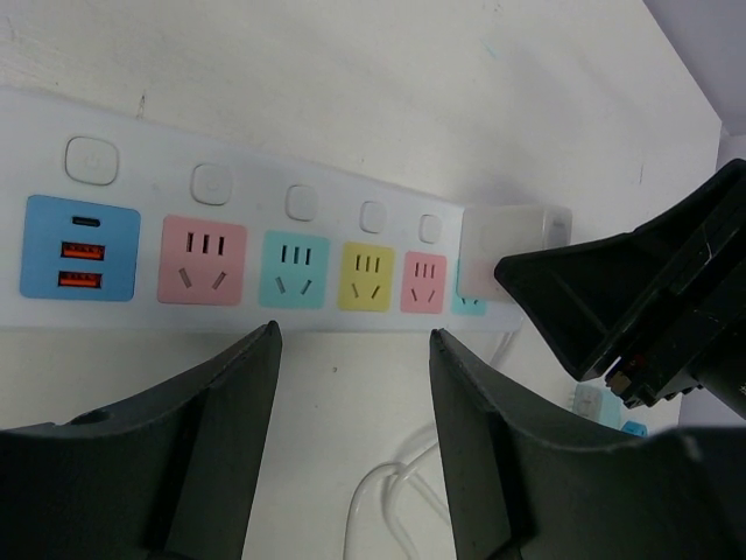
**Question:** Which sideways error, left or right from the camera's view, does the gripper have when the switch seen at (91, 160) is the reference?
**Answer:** right

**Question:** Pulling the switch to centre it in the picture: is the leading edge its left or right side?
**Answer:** right

